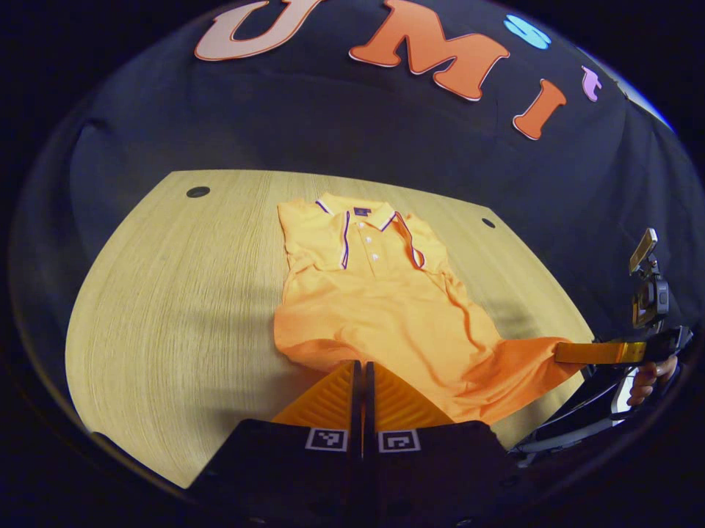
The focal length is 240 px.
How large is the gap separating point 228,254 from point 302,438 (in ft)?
1.117

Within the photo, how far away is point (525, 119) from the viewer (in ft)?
1.473

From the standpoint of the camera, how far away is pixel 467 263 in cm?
47.6

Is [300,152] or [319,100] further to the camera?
[300,152]

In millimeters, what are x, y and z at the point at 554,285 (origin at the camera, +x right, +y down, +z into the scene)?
(628, 73, 529)

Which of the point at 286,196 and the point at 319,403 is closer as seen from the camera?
the point at 319,403

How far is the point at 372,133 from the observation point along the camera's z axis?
53.4 centimetres

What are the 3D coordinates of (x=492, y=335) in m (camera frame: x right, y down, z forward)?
(0.229, 0.133, 0.321)

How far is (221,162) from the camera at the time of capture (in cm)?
51.9

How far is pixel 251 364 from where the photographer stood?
22.5cm

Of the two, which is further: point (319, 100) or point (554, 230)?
point (554, 230)

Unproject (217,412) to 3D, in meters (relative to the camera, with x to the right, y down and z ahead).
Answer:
(-0.146, 0.176, 0.169)

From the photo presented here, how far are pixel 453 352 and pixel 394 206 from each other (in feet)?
1.426

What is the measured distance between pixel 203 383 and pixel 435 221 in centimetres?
61.7

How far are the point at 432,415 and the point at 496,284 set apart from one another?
0.463 metres

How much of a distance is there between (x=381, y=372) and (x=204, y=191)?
0.561 meters

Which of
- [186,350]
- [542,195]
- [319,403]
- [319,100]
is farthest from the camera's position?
[542,195]

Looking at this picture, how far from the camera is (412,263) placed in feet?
1.381

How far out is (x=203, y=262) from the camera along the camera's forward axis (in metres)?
0.310

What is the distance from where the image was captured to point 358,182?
65.4cm

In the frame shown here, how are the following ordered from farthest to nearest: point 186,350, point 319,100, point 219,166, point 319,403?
point 219,166
point 319,100
point 186,350
point 319,403

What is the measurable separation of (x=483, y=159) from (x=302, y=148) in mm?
560

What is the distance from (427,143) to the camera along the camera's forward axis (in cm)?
56.9
